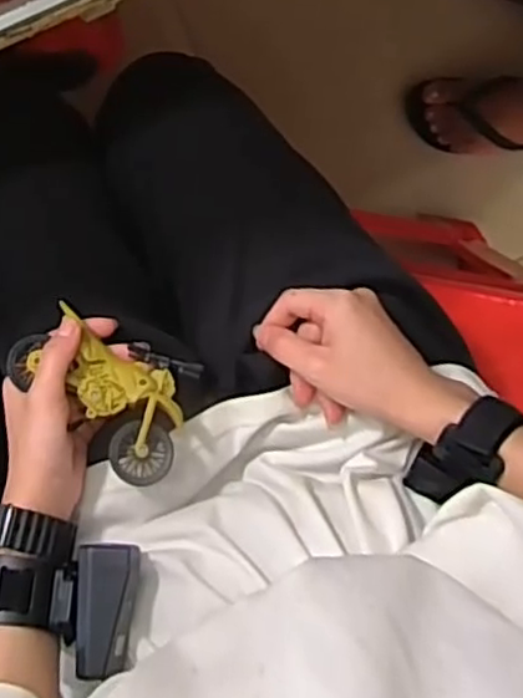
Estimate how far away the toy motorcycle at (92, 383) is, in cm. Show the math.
Edge pixels: (11, 348), (180, 426)
Actual size ≈ 11.7 cm
Apparent size = √((180 − 11)² + (426 − 348)²) = 186 px
Focal length ≈ 810 px
Distance from the camera = focal length × actual size ÷ apparent size = 810 × 11.7 ÷ 186 = 51.0 cm
